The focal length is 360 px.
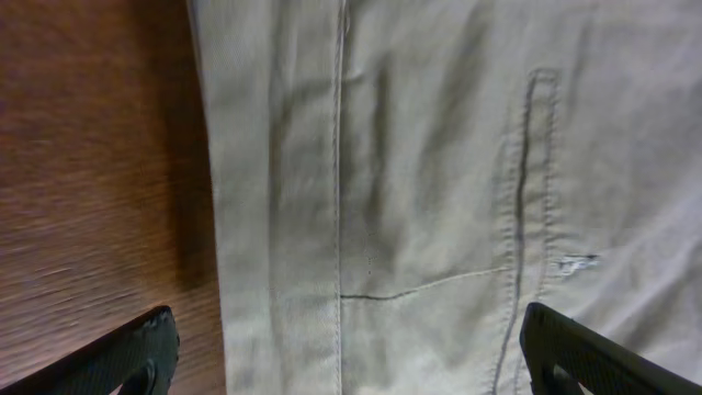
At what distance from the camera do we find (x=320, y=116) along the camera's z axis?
10.5 centimetres

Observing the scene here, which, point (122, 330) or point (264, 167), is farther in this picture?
point (264, 167)

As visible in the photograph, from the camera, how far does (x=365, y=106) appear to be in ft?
0.36

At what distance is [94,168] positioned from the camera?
96mm

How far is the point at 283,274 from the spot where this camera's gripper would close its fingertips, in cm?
2.8

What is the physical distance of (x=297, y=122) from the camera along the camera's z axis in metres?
0.10

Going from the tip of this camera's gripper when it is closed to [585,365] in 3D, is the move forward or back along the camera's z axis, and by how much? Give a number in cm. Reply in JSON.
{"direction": "back", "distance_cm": 2.5}

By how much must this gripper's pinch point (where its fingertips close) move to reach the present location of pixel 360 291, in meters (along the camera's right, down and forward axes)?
(0.004, -0.002, 0.025)

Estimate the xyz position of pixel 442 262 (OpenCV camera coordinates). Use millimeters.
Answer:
(32, 23, 129)

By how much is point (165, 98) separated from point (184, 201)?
0.03 meters

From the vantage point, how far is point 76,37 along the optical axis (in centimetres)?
9.0

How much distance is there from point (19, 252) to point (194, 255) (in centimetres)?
4.3

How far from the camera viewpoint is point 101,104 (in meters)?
0.09

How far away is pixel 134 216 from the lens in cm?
10.2

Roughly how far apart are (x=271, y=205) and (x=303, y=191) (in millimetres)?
10

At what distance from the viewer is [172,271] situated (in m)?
0.11

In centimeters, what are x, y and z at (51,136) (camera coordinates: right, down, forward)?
(-7.8, -1.6, 9.1)

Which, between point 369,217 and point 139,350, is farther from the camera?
point 369,217

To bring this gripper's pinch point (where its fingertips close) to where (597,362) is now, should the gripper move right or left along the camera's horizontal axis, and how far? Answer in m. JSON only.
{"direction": "right", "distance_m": 0.048}

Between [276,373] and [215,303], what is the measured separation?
0.03 m

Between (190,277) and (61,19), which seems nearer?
(61,19)

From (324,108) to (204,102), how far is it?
33 mm

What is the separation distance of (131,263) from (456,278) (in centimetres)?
10.8

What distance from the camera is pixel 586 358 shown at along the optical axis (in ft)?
0.23

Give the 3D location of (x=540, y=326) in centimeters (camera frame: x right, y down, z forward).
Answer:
(4.6, 3.2, 8.7)
